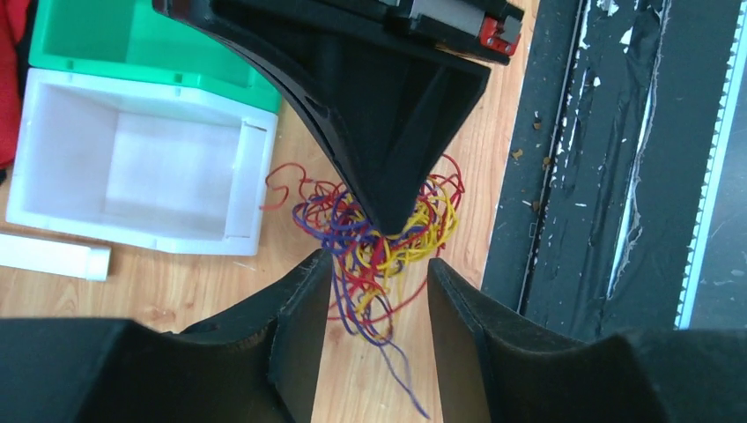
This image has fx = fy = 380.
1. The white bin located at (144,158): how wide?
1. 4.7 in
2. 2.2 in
1. 4.7 in
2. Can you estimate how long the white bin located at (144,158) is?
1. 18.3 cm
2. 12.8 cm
1. 18.3 cm
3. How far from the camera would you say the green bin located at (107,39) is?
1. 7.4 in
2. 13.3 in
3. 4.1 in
2. 13.3 in
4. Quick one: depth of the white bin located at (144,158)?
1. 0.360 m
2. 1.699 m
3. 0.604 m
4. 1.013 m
1. 0.360 m
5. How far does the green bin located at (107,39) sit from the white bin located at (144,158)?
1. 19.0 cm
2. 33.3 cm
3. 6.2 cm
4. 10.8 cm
4. 10.8 cm
